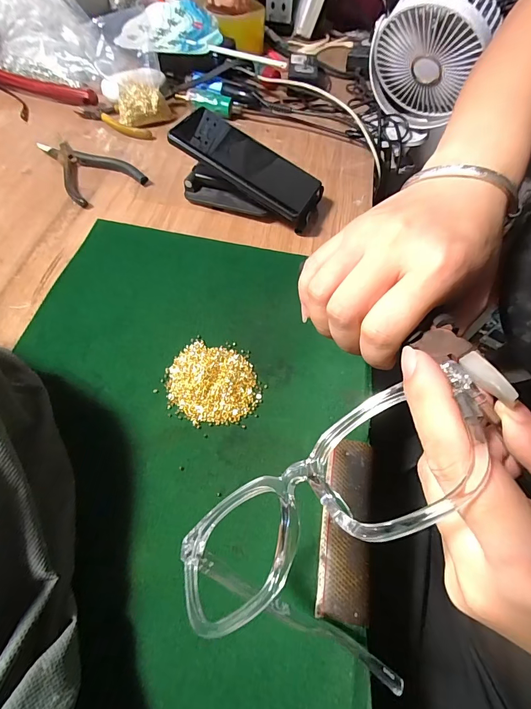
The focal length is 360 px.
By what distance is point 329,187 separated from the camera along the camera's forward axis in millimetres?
455

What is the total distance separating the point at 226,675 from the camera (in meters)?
0.215

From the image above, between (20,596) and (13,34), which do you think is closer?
(20,596)

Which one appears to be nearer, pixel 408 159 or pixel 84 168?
pixel 84 168

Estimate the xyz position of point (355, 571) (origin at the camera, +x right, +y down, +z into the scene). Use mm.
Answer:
(60, 146, 242)

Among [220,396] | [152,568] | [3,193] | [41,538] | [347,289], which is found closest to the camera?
[347,289]

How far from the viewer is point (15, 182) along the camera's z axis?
43.4 cm

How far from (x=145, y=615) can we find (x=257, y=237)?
35.1cm

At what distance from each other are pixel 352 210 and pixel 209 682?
453mm

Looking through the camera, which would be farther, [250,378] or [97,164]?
[97,164]

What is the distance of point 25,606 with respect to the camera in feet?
0.603

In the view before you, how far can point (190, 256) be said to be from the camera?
15.10 inches

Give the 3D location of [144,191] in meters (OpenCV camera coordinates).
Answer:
(-0.146, -0.197, 0.435)

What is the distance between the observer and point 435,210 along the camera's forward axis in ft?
0.526

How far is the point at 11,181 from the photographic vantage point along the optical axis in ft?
1.423

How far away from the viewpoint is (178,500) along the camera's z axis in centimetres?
26.6

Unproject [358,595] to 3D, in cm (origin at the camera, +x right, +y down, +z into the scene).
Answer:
(6.1, 15.8, 23.5)

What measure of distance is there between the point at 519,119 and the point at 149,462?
31.3cm

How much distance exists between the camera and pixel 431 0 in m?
0.382

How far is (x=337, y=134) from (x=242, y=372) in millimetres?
402

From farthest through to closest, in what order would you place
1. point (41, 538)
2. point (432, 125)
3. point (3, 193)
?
point (432, 125)
point (3, 193)
point (41, 538)

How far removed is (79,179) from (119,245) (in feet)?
0.441

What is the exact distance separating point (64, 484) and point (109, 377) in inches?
3.74
